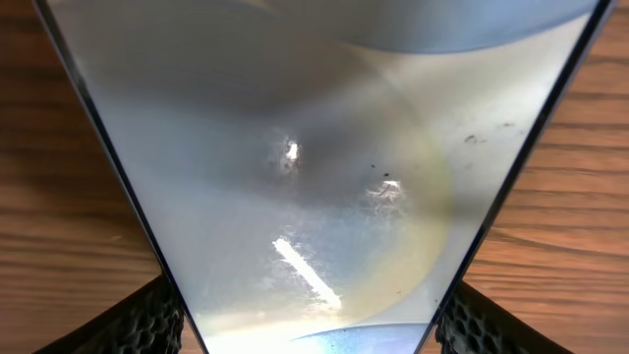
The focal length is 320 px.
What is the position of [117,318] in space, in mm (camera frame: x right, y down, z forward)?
(-41, 29, 65)

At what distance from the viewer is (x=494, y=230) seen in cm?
9.6

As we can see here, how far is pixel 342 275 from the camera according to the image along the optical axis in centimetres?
8.0

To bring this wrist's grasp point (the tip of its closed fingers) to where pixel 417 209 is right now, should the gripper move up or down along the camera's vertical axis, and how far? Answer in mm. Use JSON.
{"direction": "up", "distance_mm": 26}

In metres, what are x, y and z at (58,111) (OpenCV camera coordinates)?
(-0.049, -0.013, 0.060)

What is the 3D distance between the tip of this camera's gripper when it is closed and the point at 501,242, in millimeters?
62

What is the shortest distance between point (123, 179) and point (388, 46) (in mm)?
61

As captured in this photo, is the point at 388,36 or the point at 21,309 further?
the point at 21,309

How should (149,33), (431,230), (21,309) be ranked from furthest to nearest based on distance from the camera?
(21,309) → (431,230) → (149,33)

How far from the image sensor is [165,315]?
0.081 m

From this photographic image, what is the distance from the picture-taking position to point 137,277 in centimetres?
9.5

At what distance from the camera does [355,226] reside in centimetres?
7.3

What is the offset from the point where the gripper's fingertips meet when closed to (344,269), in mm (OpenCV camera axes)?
(8, -11, -16)

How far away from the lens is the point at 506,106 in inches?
2.40

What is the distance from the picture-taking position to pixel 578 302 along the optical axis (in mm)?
133

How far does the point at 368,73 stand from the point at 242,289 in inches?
2.41

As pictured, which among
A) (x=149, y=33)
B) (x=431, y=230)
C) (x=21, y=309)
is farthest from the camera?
(x=21, y=309)

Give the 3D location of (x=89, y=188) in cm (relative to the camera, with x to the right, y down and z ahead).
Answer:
(-5.2, 0.2, 7.2)

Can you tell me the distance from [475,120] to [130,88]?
0.063m

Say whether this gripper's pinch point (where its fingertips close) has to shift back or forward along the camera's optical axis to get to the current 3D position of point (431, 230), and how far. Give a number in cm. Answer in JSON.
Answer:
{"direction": "back", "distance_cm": 2.0}

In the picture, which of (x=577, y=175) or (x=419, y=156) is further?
(x=577, y=175)

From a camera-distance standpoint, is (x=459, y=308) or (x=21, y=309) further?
(x=21, y=309)

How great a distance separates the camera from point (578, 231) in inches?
3.97

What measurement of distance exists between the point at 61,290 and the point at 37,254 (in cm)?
1.8

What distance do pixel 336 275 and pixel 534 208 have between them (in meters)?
0.061

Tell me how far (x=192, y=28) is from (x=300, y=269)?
57mm

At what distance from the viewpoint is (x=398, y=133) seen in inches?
2.42
